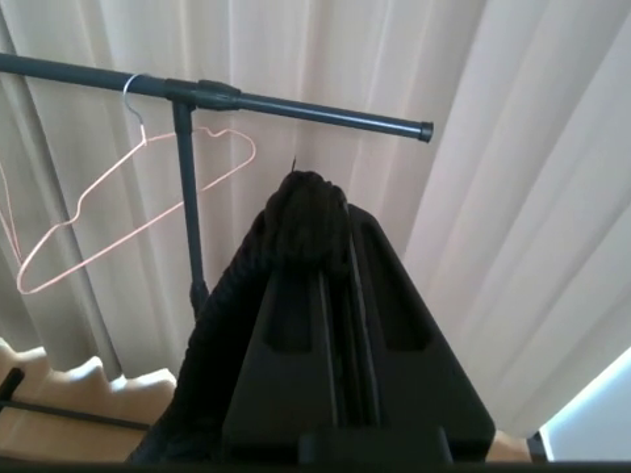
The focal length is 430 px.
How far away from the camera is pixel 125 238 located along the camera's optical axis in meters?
1.065

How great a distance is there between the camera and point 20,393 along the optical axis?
4.605 ft

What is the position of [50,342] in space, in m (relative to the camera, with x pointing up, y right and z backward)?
(-0.346, -0.865, -1.346)

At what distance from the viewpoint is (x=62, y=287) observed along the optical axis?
1.238 meters

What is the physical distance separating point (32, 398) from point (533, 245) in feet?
5.250

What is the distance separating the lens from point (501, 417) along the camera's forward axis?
1.436 m

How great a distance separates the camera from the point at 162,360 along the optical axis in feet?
4.815

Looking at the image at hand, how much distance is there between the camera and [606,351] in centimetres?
115.0

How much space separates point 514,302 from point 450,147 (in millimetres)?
482

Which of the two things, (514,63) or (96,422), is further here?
(96,422)

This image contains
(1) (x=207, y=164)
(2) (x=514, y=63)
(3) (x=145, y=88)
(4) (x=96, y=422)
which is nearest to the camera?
(3) (x=145, y=88)

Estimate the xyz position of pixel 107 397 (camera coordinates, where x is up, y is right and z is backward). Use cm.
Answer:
(-55.8, -72.2, -143.5)

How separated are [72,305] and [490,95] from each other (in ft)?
4.196

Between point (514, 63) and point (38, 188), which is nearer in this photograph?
point (514, 63)

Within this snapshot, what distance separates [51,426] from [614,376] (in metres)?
1.696

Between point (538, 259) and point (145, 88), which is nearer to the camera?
point (145, 88)

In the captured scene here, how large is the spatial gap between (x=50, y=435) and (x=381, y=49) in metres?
1.482

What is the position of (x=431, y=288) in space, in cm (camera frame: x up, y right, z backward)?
(-12.8, 28.5, -106.0)

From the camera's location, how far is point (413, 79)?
2.455 ft

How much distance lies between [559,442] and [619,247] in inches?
30.28

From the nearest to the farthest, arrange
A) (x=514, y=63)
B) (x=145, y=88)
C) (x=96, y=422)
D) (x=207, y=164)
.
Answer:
1. (x=145, y=88)
2. (x=514, y=63)
3. (x=207, y=164)
4. (x=96, y=422)

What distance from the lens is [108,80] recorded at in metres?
0.507

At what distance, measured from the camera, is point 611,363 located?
1.179 metres
